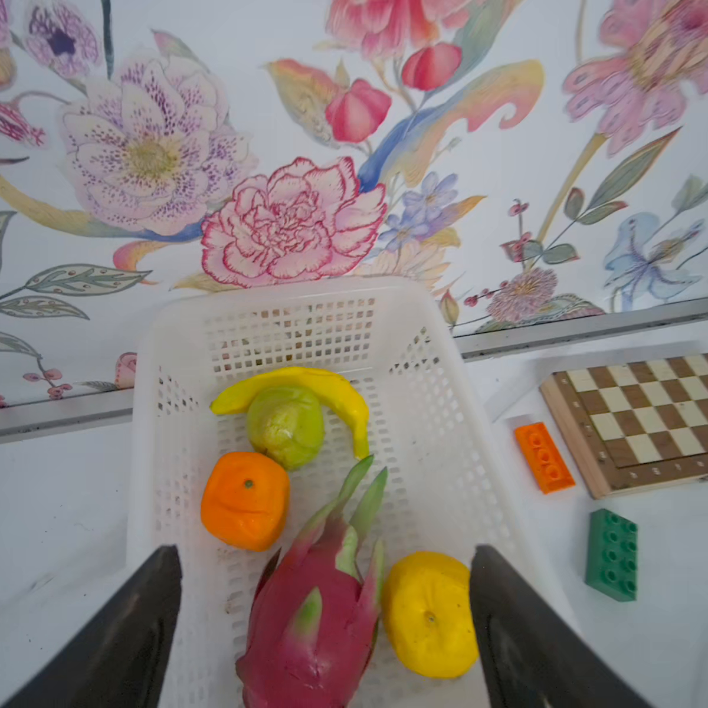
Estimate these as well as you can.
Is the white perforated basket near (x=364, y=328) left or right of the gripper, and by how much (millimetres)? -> right: 44
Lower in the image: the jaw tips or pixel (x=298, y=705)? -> Pixel (x=298, y=705)
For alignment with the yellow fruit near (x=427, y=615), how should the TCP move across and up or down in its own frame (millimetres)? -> right: 71, then down: 186
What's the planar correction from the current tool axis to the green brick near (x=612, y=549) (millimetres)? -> right: 256, then down: 220
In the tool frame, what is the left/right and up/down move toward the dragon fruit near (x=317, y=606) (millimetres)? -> left: 3, then down: 163
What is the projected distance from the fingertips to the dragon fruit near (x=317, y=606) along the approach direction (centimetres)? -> 9.3
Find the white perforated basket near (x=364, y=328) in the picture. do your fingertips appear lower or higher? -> Lower
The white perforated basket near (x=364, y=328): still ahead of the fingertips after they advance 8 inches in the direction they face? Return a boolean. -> True
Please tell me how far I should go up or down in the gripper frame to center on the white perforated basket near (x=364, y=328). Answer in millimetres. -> down: 82
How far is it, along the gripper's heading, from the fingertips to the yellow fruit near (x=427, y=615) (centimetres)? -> 10.1
